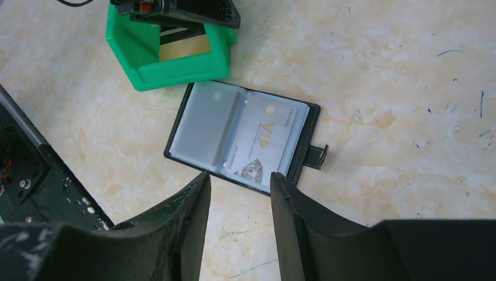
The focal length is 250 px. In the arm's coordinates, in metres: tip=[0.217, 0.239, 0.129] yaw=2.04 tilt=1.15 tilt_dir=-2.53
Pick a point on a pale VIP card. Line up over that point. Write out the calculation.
Pale VIP card: pixel (266, 137)
Where the gripper would land: (278, 190)
Offset right in the image ≈ -0.008 m
Offset up in the image ≈ 0.052 m
Image right, in the arm's axes = (cos(yaw), sin(yaw)) = (cos(2.04), sin(2.04)) = (-0.452, 0.892)
Image up, in the arm's axes = (-sin(yaw), cos(yaw)) = (-0.892, -0.452)
Move = offset right × image right + offset up × image up = -0.008 × (-0.452, 0.892) + 0.052 × (-0.892, -0.452) = (-0.043, -0.031) m
Target = tip + move = (0.217, 0.239) + (-0.043, -0.031) = (0.174, 0.208) m
Distance to move = √((-0.043)² + (-0.031)²) = 0.053 m
Lined up already (within 0.02 m)? 0.053 ≥ 0.02, so no
